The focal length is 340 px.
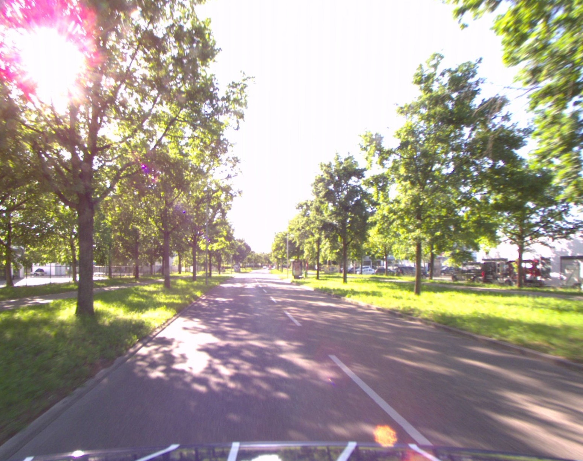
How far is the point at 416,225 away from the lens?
16.0 meters

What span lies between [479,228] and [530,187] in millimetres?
2115

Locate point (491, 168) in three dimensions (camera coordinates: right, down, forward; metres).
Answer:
(7.15, -2.15, 14.45)

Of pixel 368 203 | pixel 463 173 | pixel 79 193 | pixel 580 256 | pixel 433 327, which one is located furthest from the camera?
pixel 580 256

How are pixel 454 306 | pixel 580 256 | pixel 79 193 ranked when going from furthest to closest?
pixel 580 256 → pixel 454 306 → pixel 79 193

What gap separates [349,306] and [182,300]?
7.31 metres

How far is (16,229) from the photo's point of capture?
2390 centimetres

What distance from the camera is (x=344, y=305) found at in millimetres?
15100

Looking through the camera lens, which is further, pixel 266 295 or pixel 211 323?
pixel 266 295

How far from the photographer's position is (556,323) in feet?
33.8

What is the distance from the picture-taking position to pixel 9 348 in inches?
222

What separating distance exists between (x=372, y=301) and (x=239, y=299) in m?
6.28

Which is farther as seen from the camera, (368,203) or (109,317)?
(368,203)

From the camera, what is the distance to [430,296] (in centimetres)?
1691

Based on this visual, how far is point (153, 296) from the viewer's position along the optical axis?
660 inches

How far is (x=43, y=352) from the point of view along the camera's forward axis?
560 cm

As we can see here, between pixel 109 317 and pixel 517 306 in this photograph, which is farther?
pixel 517 306

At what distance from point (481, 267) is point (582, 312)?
26.4 meters

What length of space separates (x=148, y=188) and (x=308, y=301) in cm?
911

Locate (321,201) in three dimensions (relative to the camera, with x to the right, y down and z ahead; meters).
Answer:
(1.93, -2.10, 27.02)

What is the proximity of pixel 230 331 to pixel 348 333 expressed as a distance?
9.63 ft

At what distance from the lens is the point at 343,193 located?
2597 cm

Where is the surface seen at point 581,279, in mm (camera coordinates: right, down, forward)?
(17985, 3364, 25025)
